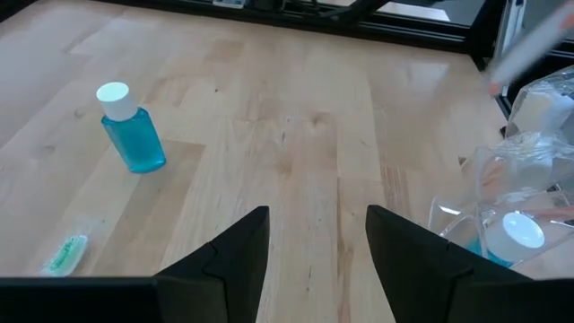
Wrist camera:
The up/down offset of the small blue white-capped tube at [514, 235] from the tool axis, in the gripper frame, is 37 mm down.
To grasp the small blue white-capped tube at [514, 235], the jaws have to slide right.
